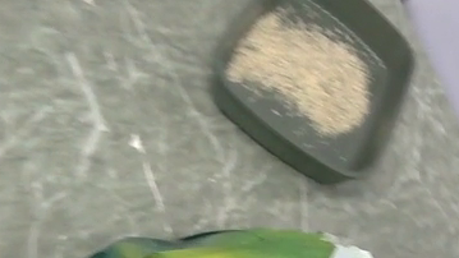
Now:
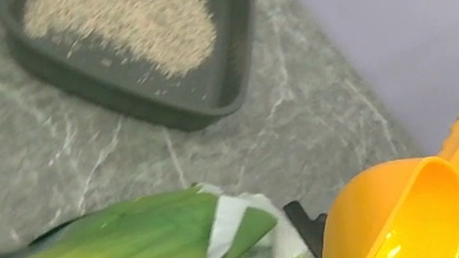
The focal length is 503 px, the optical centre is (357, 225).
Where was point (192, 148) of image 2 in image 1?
[320, 198]
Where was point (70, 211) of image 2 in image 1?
[212, 222]
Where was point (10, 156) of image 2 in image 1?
[184, 167]
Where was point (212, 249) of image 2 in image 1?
out of view
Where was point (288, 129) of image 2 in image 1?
[405, 204]
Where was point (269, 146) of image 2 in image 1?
[384, 214]
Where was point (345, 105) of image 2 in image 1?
out of view
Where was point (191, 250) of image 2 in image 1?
out of view
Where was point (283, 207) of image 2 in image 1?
out of view
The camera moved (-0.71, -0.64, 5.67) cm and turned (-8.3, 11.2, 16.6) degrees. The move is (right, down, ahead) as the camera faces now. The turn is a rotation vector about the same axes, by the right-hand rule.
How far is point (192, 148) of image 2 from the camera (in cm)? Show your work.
Same point in image 1: (320, 198)
Lens distortion: small
Corrected for the turn = (320, 198) rotated by (8.3, -11.2, -16.6) degrees = (201, 149)
Disparity in x = 201 - 192 = 9 px, too small to triangulate
Depth ≈ 58.6 cm
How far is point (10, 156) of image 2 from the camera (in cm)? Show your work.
Same point in image 1: (184, 167)
Lens distortion: too large to triangulate
Depth ≈ 45.9 cm
